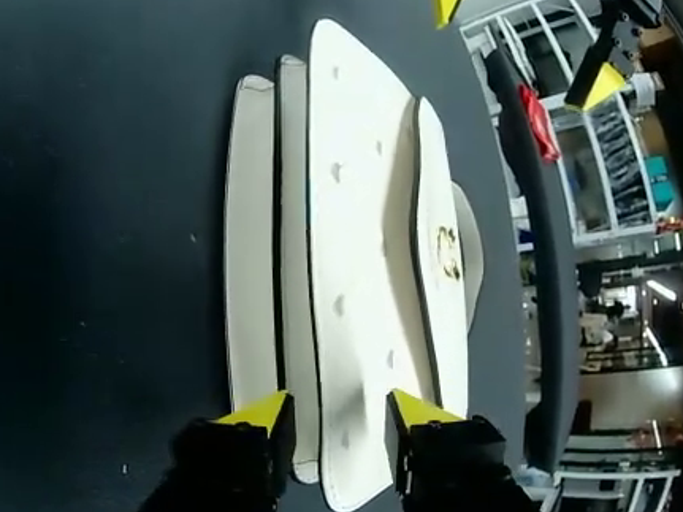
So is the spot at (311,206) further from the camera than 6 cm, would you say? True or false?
True.
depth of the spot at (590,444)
190.7 cm.
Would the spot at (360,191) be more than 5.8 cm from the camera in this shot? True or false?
True.
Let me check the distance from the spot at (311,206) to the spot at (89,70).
12.3 cm.
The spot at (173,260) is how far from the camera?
12.6 cm.
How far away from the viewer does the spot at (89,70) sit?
10.0 cm.
